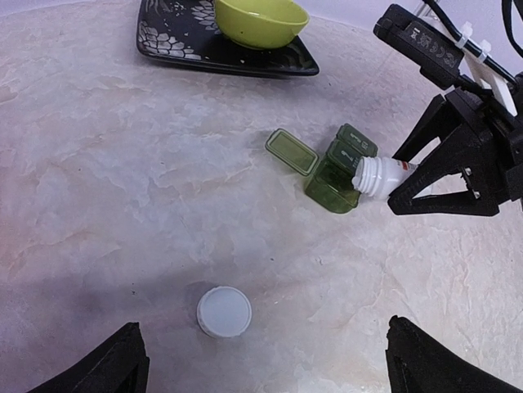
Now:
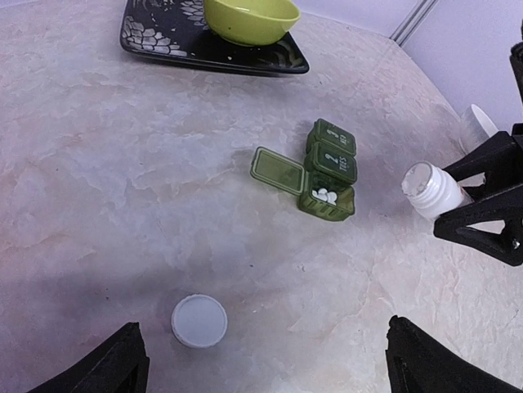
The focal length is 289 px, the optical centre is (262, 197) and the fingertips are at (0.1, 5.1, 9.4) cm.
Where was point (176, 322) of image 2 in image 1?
[203, 314]
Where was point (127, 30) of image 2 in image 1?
[143, 35]
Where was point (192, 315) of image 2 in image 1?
[218, 306]
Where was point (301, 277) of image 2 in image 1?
[319, 270]
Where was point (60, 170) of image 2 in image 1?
[83, 170]
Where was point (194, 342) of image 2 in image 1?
[219, 332]
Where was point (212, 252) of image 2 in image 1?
[233, 247]
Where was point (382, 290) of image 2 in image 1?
[396, 282]
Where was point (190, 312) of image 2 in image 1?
[216, 303]
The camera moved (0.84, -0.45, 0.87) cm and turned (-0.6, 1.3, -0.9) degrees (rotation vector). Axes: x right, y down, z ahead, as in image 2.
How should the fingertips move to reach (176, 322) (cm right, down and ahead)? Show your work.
Match in image 1: (203, 314)
Lens distortion: too large to triangulate
Estimated depth ≈ 13.5 cm
Right of the camera ≈ -4.4 cm
Down from the camera ≈ 6.5 cm
From the fingertips = (right, down, depth) - fingertips = (-4.4, 6.5, 13.5) - (0.1, 5.1, 9.4) = (-4.5, 1.4, 4.1) cm
Is that point where the fingertips would close? no
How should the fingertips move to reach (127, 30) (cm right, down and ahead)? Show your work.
Match in image 1: (143, 35)
Lens distortion: too large to triangulate
Estimated depth ≈ 21.5 cm
Right of the camera ≈ -12.4 cm
Down from the camera ≈ -15.3 cm
From the fingertips = (right, down, depth) - fingertips = (-12.4, -15.3, 21.5) - (0.1, 5.1, 9.4) = (-12.5, -20.4, 12.1) cm
Is that point where the fingertips would close? no
